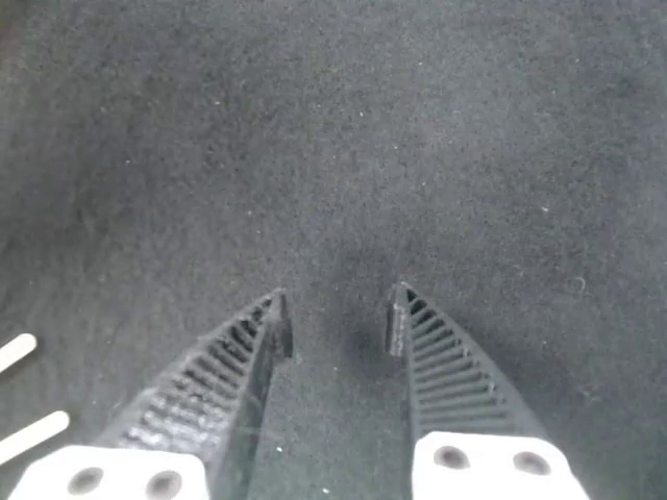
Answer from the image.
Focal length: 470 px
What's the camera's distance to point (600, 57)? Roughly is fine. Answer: It's roughly 15 cm from the lens.
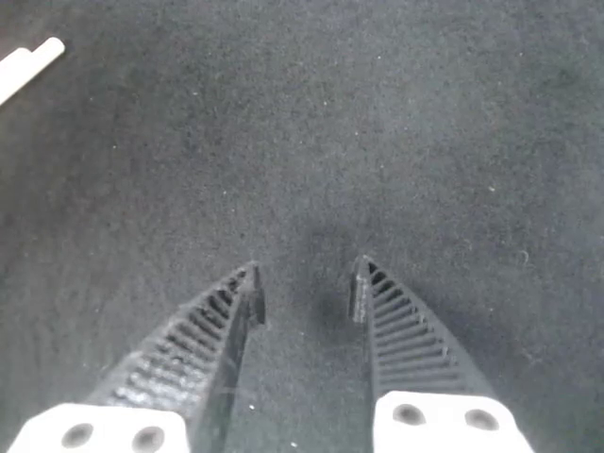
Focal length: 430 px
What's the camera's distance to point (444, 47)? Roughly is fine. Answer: It's roughly 15 cm from the lens.
